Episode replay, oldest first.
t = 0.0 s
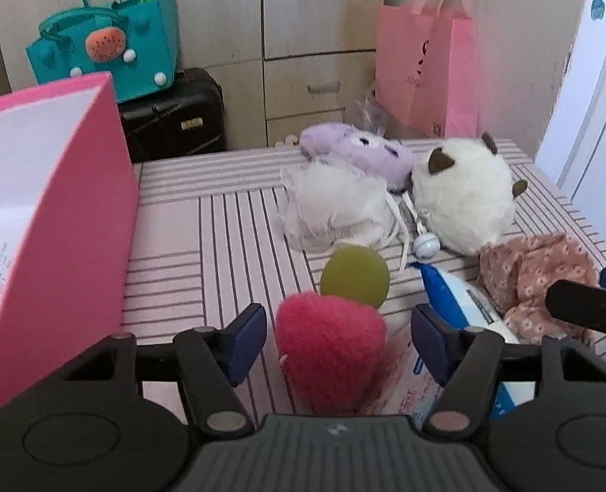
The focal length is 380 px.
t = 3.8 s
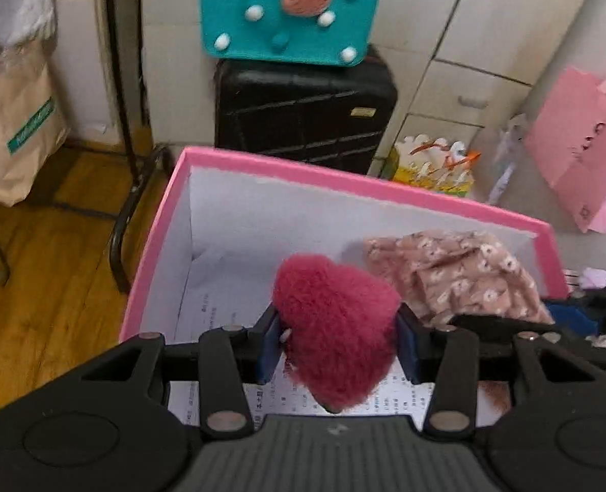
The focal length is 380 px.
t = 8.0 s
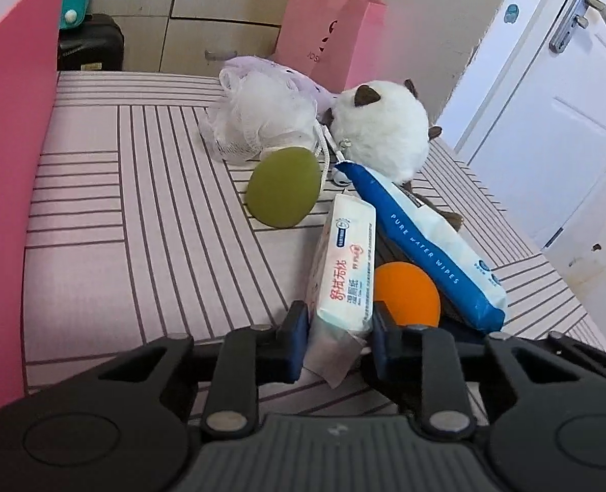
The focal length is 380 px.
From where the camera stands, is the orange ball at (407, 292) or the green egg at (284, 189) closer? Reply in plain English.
The orange ball is nearer.

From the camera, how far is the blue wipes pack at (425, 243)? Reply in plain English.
I'd say 17.6 centimeters.

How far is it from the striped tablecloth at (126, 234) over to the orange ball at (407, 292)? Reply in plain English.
Looks like 14.1 centimeters.

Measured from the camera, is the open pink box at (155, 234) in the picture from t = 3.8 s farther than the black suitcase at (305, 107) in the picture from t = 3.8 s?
no

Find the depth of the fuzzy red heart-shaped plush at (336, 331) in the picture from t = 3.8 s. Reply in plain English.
Its depth is about 12.9 centimeters.

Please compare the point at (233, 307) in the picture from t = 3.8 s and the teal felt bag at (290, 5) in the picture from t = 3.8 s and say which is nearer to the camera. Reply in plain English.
The point at (233, 307) in the picture from t = 3.8 s is nearer the lens.

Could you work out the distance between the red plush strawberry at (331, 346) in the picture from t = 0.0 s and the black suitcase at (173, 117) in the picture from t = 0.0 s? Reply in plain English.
Just about 70.7 centimeters.

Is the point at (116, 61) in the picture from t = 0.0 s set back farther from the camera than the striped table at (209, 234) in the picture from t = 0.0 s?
yes

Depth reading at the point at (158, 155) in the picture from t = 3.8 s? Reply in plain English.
Maybe 99.4 centimeters.

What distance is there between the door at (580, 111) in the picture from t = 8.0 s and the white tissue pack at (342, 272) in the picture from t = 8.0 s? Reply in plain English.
About 92.7 centimeters.

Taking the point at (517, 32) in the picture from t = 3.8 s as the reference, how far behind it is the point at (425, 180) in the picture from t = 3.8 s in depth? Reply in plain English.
Approximately 28.8 centimeters.

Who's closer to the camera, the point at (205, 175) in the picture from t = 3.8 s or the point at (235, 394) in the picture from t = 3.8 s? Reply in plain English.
The point at (235, 394) in the picture from t = 3.8 s, I think.

